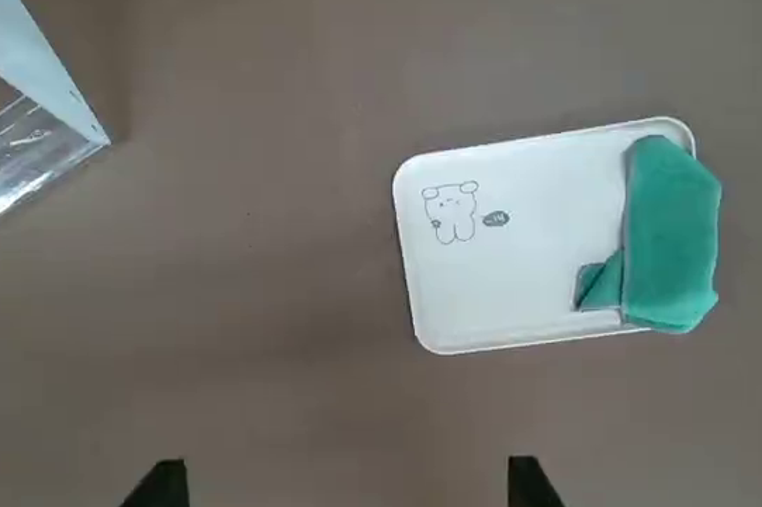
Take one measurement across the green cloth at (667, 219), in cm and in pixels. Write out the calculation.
True size ≈ 18.4 cm
Edge pixels: (637, 326), (687, 152)
Size in pixels = sqrt((687 - 637)^2 + (326 - 152)^2) = 181 px
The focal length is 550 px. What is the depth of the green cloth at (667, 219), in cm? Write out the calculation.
Distance = focal length * true size / size in pixels = 550 * 18.4 / 181 = 55.9 cm
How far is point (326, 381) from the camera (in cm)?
63.8
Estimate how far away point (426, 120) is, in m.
0.570
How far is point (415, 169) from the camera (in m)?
0.575
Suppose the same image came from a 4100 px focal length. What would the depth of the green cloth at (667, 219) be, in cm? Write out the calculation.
Distance = focal length * true size / size in pixels = 4100 * 18.4 / 181 = 416.8 cm
